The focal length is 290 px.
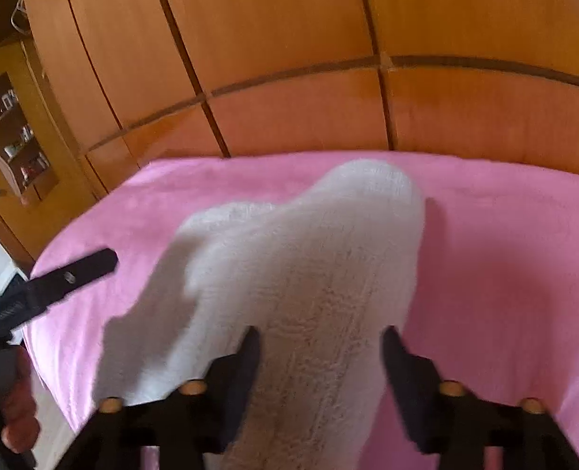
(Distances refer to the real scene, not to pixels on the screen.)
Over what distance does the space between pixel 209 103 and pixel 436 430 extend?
637 millimetres

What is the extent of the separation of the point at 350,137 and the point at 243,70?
9.40 inches

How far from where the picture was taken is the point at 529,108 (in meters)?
0.297

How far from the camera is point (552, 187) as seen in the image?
0.279m

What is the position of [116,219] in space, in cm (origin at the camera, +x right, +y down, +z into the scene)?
(-38.6, -4.2, 57.4)

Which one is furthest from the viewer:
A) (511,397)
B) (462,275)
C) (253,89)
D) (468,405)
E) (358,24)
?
(253,89)

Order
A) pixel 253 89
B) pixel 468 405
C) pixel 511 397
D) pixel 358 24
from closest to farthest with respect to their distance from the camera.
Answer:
pixel 468 405
pixel 511 397
pixel 358 24
pixel 253 89

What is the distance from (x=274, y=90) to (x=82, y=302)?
50.6 cm

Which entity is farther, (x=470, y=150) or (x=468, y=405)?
(x=470, y=150)

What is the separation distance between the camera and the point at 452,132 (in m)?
0.405

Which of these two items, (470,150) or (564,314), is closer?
(564,314)

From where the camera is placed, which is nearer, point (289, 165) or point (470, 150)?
point (470, 150)

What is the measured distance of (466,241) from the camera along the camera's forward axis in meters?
0.272

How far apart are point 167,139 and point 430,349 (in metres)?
0.723

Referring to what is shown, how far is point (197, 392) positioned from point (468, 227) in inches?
12.36

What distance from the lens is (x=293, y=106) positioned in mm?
507

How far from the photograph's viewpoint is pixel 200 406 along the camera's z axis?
0.074 m

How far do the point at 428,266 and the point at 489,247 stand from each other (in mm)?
74

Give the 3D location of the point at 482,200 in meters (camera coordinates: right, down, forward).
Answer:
(0.237, -0.048, 0.305)

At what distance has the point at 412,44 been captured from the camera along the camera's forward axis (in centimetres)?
33.4

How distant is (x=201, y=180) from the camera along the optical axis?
59.4 cm

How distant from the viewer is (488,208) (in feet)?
0.960

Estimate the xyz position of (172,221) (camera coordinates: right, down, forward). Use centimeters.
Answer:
(-21.8, -2.8, 51.6)
